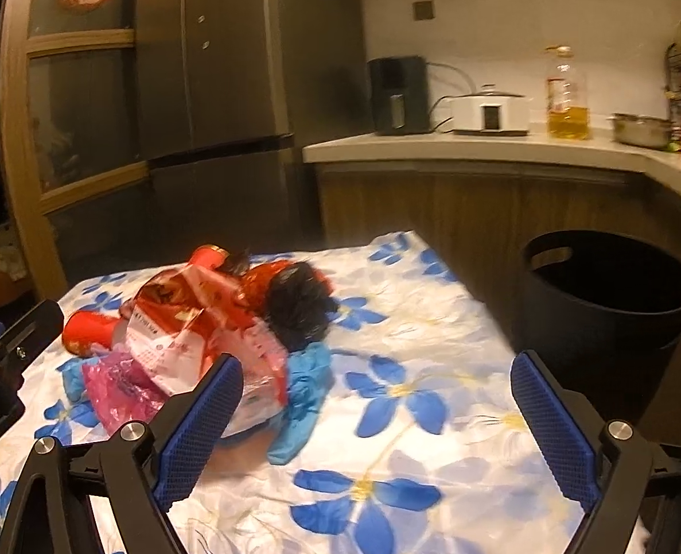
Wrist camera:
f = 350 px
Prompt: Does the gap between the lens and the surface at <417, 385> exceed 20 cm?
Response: Yes

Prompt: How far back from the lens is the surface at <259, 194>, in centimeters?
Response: 102.0 cm

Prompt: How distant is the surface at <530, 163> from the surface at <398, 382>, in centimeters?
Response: 73.1 cm

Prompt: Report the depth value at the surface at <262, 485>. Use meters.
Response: 0.228 m

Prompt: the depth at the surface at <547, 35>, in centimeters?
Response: 95.0 cm

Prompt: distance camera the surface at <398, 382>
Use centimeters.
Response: 30.7 cm

